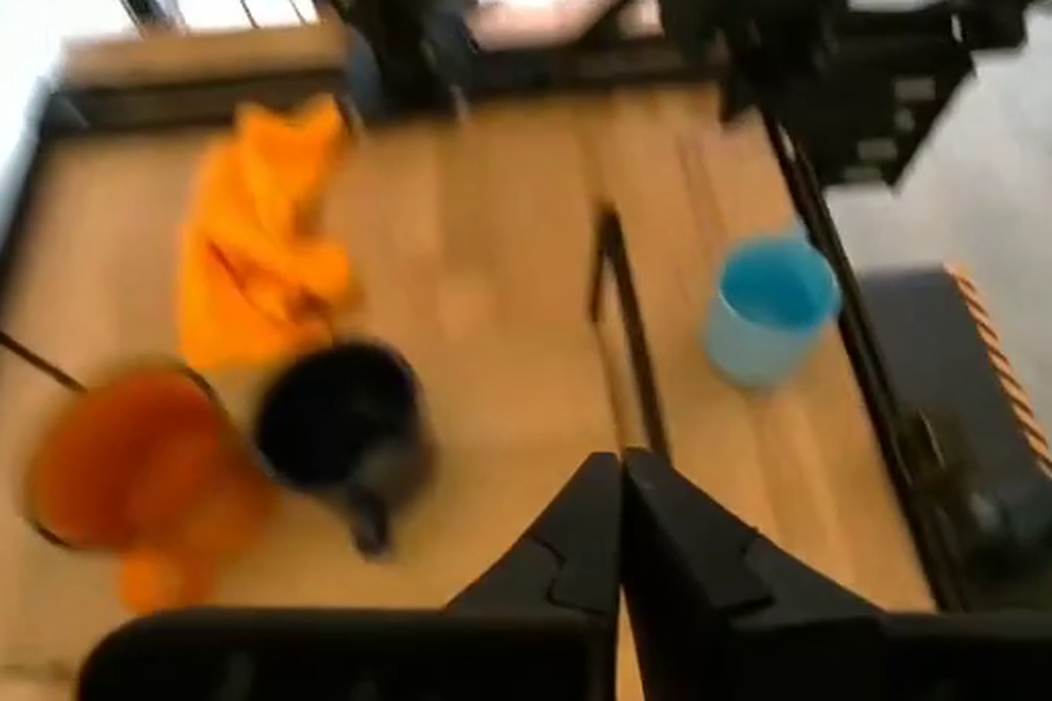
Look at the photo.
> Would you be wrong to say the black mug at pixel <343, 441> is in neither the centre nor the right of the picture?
No
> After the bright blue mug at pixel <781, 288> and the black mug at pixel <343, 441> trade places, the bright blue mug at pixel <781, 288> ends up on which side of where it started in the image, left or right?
Left
